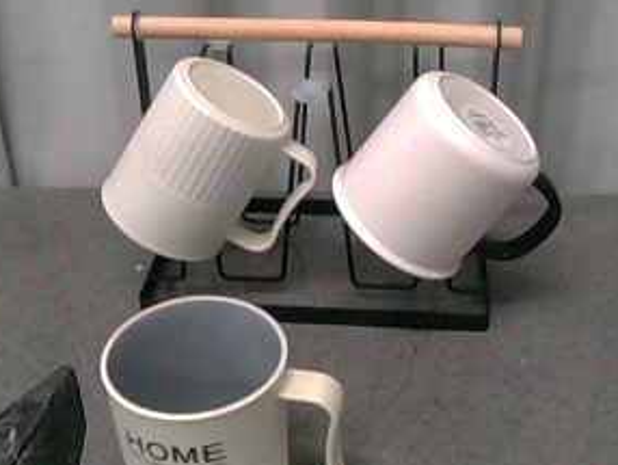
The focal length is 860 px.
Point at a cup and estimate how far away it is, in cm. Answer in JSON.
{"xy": [197, 375], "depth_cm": 44.3}
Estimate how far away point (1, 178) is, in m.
0.714
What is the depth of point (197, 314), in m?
0.423
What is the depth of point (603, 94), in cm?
67.7
